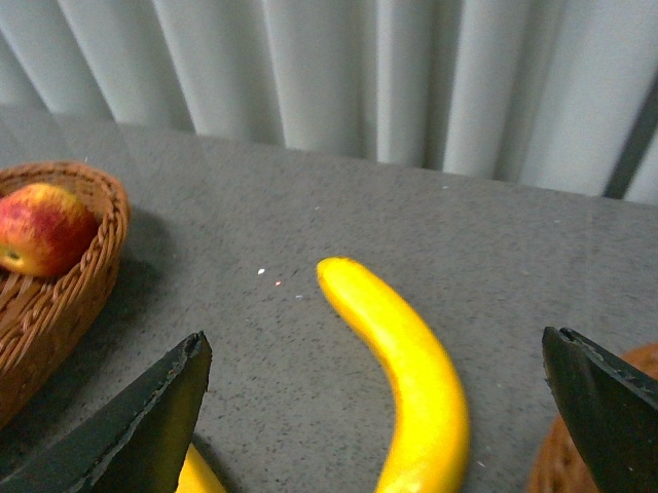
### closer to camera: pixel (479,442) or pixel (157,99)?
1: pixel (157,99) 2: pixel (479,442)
2: pixel (479,442)

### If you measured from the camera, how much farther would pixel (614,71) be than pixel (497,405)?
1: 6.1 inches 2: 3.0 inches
2: 3.0 inches

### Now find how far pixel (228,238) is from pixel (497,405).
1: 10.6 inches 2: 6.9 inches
1: 10.6 inches

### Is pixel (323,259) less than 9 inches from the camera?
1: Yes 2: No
2: No

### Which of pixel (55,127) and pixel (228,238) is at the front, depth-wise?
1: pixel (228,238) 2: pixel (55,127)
1: pixel (228,238)

